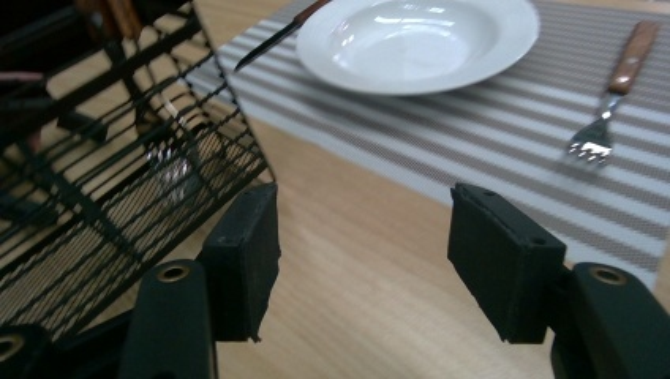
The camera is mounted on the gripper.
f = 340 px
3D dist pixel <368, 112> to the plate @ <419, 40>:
11.2 centimetres
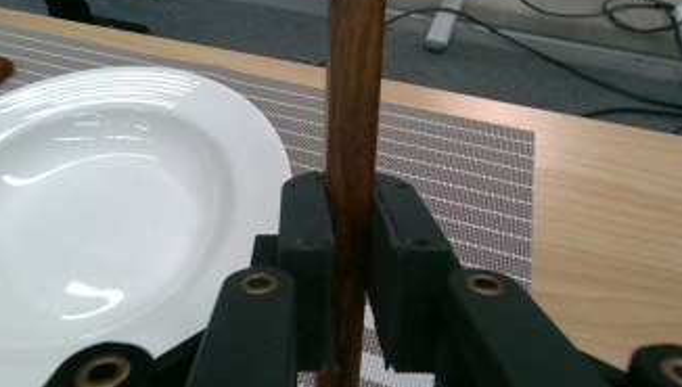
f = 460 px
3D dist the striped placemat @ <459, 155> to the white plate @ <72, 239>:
22.2 centimetres
